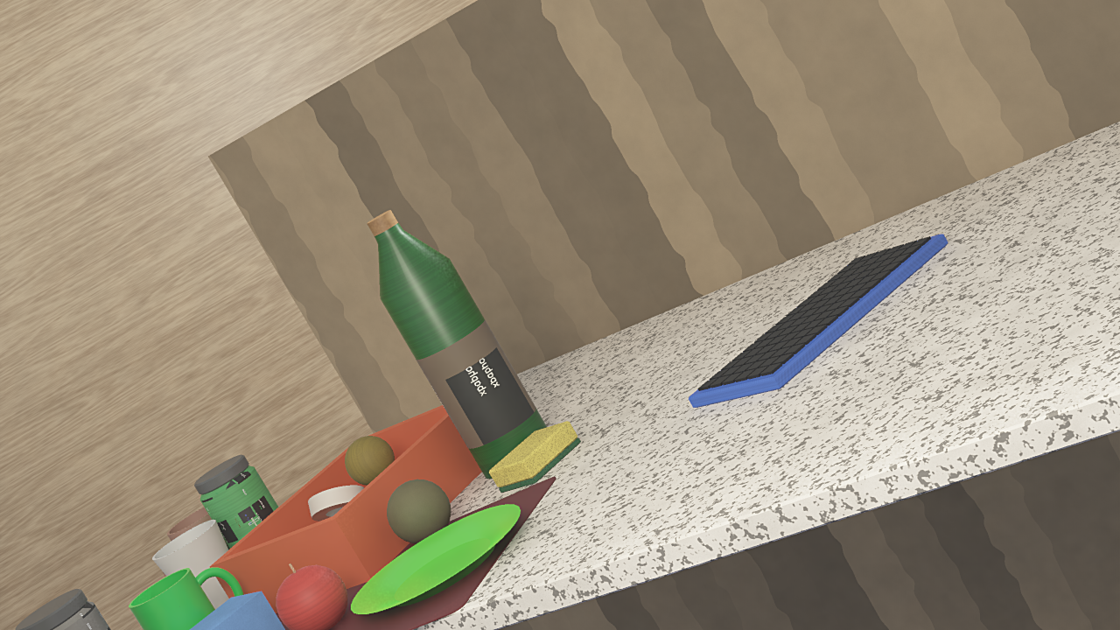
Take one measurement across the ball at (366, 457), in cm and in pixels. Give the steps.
Physical size ≈ 5.4 cm
Opposite edges: (349, 473), (384, 441)
Size in the image = √((384 - 349)² + (473 - 441)²) = 47 px
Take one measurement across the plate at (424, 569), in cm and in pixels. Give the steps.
Physical size ≈ 18.4 cm
Opposite edges: (357, 613), (520, 509)
Size in the image = √((520 - 357)² + (613 - 509)²) = 193 px
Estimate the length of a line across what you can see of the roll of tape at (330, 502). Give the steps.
Physical size ≈ 5.8 cm
Opposite edges: (309, 510), (359, 492)
Size in the image = √((359 - 309)² + (510 - 492)²) = 53 px
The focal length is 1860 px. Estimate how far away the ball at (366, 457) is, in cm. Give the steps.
Distance from the camera = focal length × physical size / size in the image = 1860 × 5.4 / 47 = 213.7 cm
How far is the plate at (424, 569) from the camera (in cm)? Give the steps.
Distance from the camera = focal length × physical size / size in the image = 1860 × 18.4 / 193 = 177.3 cm
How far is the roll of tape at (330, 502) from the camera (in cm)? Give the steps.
Distance from the camera = focal length × physical size / size in the image = 1860 × 5.8 / 53 = 203.5 cm
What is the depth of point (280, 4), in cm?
432.9
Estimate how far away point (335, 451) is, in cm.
436.6
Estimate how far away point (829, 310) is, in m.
1.883
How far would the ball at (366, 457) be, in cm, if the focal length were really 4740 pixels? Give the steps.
Distance from the camera = focal length × physical size / size in the image = 4740 × 5.4 / 47 = 544.6 cm
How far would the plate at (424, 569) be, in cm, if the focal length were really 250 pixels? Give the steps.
Distance from the camera = focal length × physical size / size in the image = 250 × 18.4 / 193 = 23.8 cm
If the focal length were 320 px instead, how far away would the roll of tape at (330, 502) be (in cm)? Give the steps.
Distance from the camera = focal length × physical size / size in the image = 320 × 5.8 / 53 = 35.0 cm
